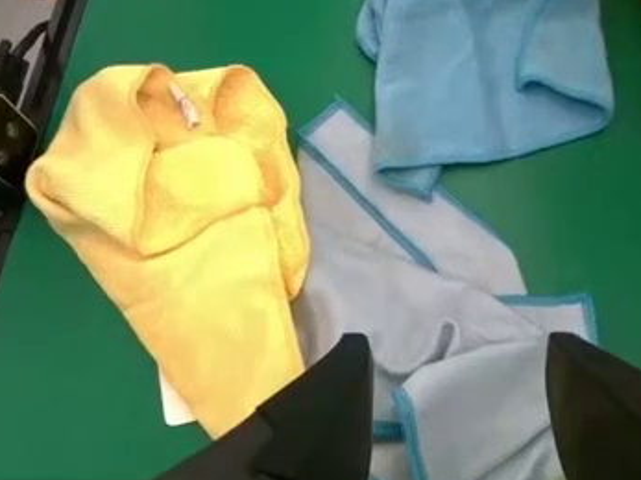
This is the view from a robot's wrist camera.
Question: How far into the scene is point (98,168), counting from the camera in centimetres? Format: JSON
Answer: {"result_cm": 34.0}

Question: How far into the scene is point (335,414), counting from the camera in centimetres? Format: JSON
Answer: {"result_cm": 7.4}

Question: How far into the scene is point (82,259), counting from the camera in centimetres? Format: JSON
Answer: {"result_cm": 34.3}

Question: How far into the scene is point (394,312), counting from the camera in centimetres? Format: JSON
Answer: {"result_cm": 31.6}

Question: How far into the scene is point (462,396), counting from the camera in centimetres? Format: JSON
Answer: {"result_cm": 28.9}

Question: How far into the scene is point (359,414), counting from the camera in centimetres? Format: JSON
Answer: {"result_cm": 8.4}

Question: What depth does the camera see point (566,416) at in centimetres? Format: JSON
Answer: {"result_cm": 9.1}

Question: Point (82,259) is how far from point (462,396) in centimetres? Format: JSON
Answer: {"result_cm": 21.6}

